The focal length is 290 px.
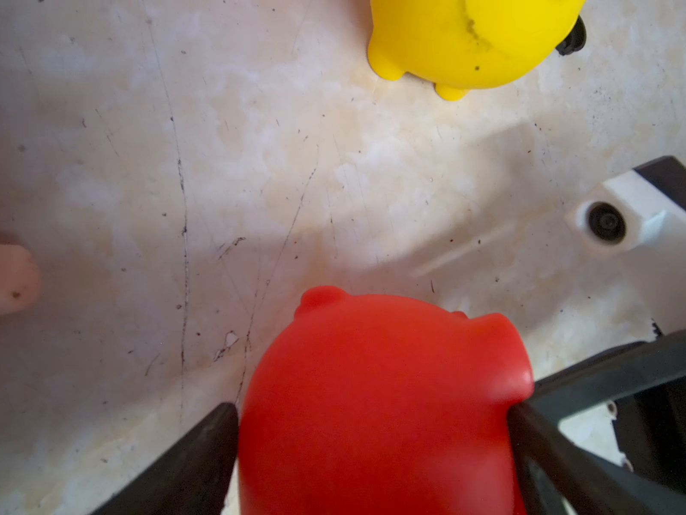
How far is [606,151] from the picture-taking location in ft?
0.750

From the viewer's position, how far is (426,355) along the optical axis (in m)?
0.086

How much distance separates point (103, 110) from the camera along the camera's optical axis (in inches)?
5.92

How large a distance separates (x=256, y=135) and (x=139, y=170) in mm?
58

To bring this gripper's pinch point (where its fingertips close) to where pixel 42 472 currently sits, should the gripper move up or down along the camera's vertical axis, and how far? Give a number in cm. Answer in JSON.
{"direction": "down", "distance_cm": 3.6}

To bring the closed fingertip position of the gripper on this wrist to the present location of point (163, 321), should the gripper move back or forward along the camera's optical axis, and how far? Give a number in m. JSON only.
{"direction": "forward", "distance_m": 0.055}

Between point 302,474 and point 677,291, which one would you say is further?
point 677,291

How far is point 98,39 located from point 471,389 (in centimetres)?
21.7

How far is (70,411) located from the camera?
141 mm

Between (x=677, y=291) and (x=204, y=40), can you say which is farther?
(x=204, y=40)

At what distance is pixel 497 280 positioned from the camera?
0.195 m

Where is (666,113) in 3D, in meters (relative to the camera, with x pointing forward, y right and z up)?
(0.252, 0.318, 0.133)

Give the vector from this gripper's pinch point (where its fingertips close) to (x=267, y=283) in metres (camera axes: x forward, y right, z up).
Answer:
(0.067, -0.050, 0.036)

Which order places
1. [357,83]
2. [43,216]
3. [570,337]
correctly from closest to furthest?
[43,216] → [357,83] → [570,337]

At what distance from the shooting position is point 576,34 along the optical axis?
22.1cm

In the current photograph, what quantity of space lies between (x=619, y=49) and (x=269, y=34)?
31.2cm

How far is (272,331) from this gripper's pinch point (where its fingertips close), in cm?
8.2

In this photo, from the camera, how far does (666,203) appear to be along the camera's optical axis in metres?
0.110

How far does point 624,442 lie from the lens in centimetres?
11.3

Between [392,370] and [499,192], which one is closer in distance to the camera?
[392,370]

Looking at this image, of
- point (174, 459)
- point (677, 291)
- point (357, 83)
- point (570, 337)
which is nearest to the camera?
point (174, 459)

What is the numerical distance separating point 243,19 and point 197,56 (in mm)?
34

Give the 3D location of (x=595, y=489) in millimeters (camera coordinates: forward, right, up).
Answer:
(56, 54, -46)

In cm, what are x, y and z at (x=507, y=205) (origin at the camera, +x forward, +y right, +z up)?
(20.1, 12.2, 3.6)

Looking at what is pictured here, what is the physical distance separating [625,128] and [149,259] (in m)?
0.376

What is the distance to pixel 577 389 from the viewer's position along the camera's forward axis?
0.095 m

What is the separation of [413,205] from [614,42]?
0.262 meters
